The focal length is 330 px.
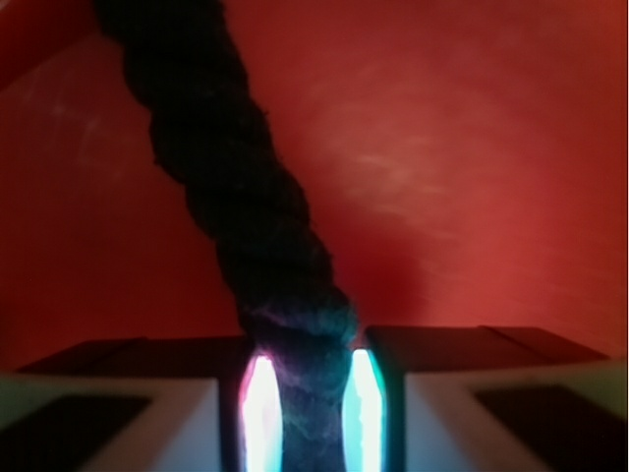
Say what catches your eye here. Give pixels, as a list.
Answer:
- rope (230,187)

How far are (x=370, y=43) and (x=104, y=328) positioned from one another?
10.0 cm

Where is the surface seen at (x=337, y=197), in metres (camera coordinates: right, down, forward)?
(0.010, -0.011, 0.082)

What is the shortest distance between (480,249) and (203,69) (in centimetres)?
8.2

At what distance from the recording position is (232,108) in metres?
0.066

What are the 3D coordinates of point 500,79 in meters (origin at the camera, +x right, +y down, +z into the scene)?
(0.050, -0.040, 0.076)

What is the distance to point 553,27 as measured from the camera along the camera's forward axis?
7.3 centimetres

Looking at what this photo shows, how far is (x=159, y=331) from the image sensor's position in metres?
0.089

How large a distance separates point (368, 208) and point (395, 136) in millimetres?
19

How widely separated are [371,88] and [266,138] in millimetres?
28

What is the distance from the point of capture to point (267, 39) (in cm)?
7.1

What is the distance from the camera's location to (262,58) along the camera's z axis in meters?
0.072

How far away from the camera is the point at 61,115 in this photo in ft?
0.240

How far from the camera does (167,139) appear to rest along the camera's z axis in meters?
0.067

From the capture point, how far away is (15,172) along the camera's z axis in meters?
0.076
